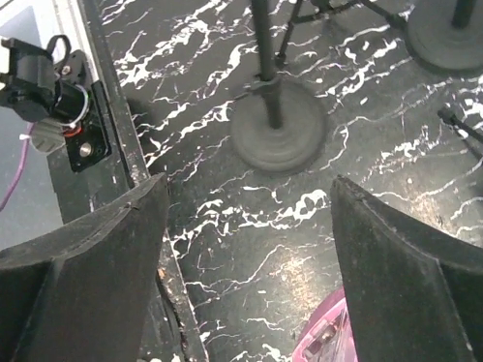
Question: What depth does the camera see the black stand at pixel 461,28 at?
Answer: 40.0 centimetres

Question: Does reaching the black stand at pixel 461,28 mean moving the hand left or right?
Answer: right

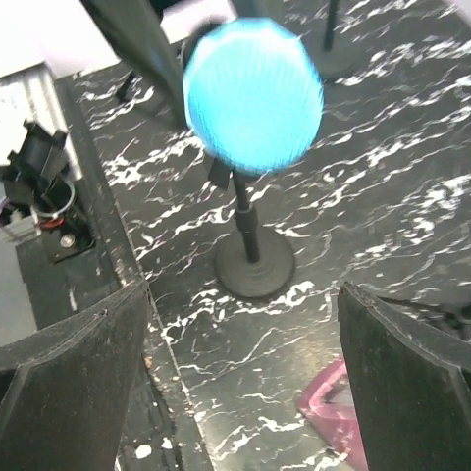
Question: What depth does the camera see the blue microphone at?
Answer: 11.6 centimetres

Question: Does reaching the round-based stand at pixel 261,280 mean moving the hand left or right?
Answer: right

